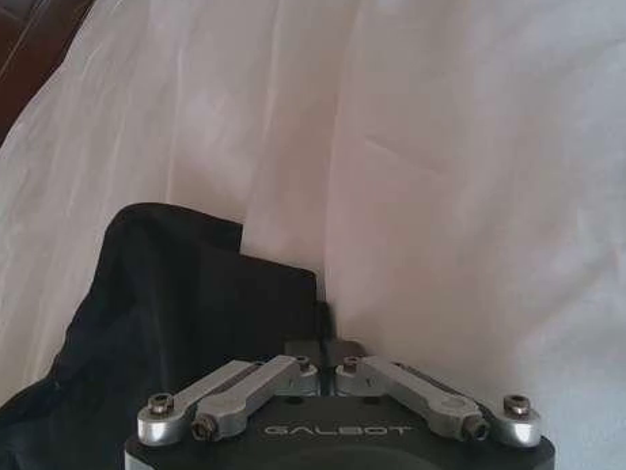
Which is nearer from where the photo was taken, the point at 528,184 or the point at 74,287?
the point at 528,184

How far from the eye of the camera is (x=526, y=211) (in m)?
0.164

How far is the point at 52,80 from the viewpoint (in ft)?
3.939

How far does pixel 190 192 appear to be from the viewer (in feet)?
1.269

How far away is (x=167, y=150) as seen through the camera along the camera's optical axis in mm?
446

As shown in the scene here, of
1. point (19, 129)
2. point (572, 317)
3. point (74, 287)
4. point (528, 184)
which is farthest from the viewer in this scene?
point (19, 129)

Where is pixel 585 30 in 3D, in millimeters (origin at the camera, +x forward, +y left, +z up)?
(178, -91, 68)

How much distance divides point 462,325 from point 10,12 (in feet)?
9.597

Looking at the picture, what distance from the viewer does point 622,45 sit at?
16.9 centimetres

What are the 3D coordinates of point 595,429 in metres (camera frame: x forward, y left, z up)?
(0.131, -0.068, -0.047)

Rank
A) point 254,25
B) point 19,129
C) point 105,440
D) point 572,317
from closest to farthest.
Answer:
point 572,317 < point 105,440 < point 254,25 < point 19,129

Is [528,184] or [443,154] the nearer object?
[528,184]

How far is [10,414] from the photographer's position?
0.397 meters

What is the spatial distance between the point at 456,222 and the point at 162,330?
0.590 feet

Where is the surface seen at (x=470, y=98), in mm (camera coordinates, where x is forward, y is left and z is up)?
(194, -57, 50)

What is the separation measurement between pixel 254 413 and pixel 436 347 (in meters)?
0.061

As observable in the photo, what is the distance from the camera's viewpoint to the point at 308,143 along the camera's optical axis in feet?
0.937

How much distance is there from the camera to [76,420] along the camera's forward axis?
13.94 inches

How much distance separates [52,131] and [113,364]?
0.682 m

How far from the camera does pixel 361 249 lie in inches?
7.74

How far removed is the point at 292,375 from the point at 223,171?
227 millimetres

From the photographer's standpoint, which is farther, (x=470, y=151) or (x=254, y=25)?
(x=254, y=25)

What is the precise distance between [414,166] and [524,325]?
2.81 inches
